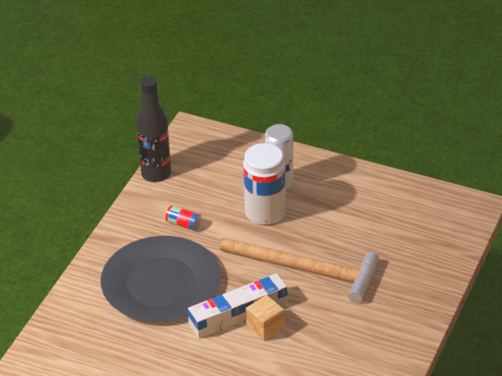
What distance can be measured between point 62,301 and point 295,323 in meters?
0.430

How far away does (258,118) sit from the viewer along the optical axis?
452.6cm

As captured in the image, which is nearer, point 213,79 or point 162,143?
point 162,143

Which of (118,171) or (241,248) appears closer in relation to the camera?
(241,248)

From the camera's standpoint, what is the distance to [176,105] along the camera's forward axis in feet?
15.011

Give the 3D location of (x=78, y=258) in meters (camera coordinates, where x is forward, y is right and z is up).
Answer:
(3.191, -0.323, -0.132)

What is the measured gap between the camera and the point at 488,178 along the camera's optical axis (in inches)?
170.45

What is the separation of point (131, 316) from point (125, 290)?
0.258 ft

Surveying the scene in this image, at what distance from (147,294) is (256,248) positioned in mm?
222

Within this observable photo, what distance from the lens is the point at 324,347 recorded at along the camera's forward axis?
118.48 inches

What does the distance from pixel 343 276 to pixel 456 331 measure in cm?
89.5

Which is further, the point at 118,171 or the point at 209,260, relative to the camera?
the point at 118,171

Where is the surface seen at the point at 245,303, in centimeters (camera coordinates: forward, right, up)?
(303.4, -1.1, -20.7)

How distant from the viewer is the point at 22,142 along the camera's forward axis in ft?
14.691

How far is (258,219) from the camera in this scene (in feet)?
10.606

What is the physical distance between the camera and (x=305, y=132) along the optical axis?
4.478 meters

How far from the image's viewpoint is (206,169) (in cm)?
336.8
